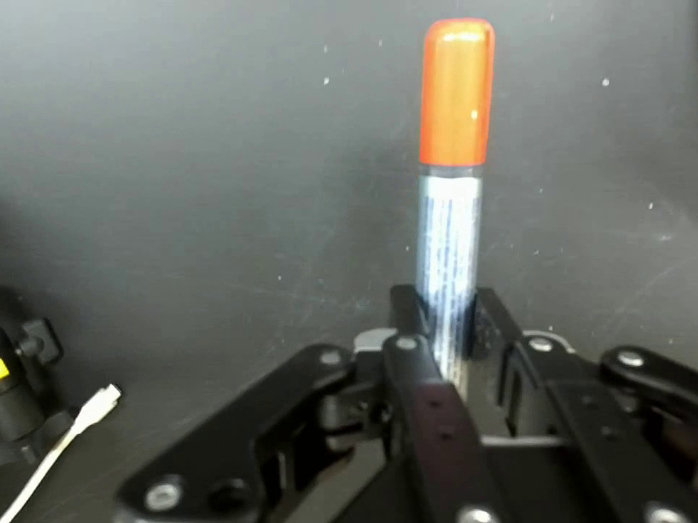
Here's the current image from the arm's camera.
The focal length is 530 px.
**Question:** How far does the camera sit from the cap @ <456, 94>, in mm? Roughly is fine. Just the number.
**Answer:** 143

**Question:** Which is closer to the camera if you compare point <591, 352> and the barrel @ <450, 239>?
**Answer:** barrel @ <450, 239>

**Question:** What's the as-the-crow-flies distance from the marker @ <451, 173> to the cap @ <456, 94>, in mm? Roughly is fine. Just the number.
**Answer:** 21

**Question:** Is the marker @ <451, 173> nearer than 300 mm to the camera or not?
**Answer:** yes

